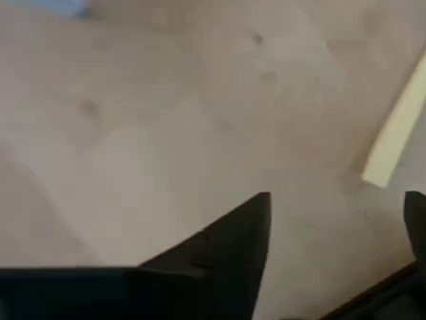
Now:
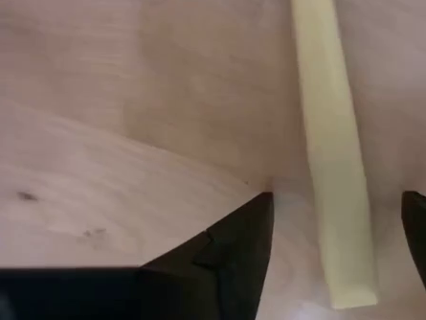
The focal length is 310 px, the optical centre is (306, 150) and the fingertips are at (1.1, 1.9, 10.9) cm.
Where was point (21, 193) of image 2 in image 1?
[257, 35]
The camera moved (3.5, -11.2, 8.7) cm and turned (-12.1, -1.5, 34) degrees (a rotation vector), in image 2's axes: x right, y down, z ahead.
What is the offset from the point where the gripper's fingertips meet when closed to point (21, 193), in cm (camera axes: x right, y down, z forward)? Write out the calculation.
Match in image 1: (257, 35)
Lens distortion: small
With the camera's turn undone = (257, 35) rotated by (12.1, 1.5, -34) degrees = (180, 9)
Disparity in y = 9 - 193 = -184 px
Pixels from centre = 9 - 150 = -141 px
Depth = (focal length * move down - pixels from centre * move ahead) / disparity = (310 * (-11.2) - (-141) * 8.7) / (-184) = (-3472 - (-1226.7)) / (-184) = -2245.3 / (-184) = 12.2 cm
Right of the camera: about -11.4 cm
Down from the camera: about 1.7 cm
From the fingertips = (right, down, depth) - fingertips = (-11.4, 1.7, 12.2) - (1.1, 1.9, 10.9) = (-12.5, -0.2, 1.3) cm
Would closing now pinch that exact spot? no
